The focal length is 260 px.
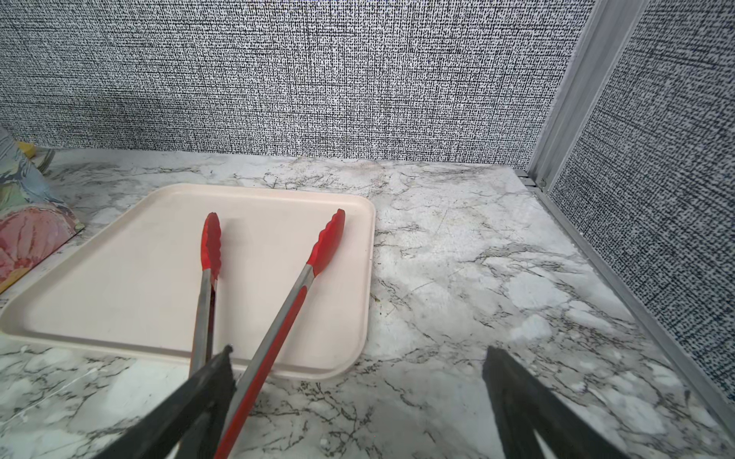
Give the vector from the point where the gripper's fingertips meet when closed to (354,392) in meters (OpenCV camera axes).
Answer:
(-0.003, 0.061, 0.087)

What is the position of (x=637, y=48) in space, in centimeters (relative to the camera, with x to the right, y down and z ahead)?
(35.5, -20.7, 32.6)

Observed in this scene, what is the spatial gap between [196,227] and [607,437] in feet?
1.339

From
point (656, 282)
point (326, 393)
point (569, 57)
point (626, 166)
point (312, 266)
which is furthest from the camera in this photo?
point (569, 57)

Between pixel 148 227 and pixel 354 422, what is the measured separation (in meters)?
0.319

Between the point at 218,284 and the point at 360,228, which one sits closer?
the point at 218,284

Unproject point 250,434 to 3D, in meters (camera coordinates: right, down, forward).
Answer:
(-0.069, 0.126, 0.164)

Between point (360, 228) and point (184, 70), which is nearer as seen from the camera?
point (360, 228)

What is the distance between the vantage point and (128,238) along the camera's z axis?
0.301 metres

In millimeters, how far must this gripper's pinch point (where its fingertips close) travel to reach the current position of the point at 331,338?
122

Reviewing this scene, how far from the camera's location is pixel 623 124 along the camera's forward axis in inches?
13.29

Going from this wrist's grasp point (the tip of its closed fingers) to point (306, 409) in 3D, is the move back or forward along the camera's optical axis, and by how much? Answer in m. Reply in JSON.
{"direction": "forward", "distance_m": 0.080}

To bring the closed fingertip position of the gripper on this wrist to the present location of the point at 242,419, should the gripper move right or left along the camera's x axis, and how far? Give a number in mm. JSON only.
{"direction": "left", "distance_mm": 66}

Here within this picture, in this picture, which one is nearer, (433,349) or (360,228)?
(433,349)

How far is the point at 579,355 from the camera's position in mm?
201

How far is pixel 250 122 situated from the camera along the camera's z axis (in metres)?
0.476

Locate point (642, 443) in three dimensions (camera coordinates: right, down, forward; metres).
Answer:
(0.178, 0.128, 0.161)

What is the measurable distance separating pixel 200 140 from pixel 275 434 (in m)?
0.504

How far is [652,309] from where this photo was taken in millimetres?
288

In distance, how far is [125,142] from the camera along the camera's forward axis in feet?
1.711

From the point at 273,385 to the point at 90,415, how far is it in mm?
119

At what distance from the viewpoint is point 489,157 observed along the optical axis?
0.473 metres

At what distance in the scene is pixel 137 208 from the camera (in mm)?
334

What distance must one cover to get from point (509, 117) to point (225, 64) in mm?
482

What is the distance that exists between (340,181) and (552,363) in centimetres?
31.9

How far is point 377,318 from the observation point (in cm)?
22.6

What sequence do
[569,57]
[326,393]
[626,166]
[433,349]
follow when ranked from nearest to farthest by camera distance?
[326,393] → [433,349] → [626,166] → [569,57]
